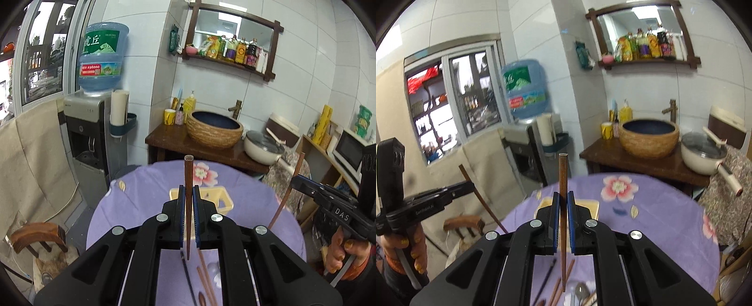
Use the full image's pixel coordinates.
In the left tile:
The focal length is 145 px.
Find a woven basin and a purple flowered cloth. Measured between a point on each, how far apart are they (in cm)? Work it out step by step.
Woven basin: pixel (215, 129), depth ≈ 77.8 cm
Purple flowered cloth: pixel (141, 195), depth ≈ 46.7 cm
Offset across the image ≈ 41.4 cm
Depth offset = 77.8 − 46.7 = 31.1 cm
Distance = √(offset across the image² + depth offset²) = √(41.4² + 31.1²) = 51.8 cm
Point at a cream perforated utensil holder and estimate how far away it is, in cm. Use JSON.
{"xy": [224, 196], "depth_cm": 34.8}
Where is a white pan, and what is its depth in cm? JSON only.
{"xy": [263, 148], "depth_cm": 74.5}
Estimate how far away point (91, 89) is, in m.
0.590
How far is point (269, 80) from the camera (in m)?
0.936
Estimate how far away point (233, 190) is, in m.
0.584
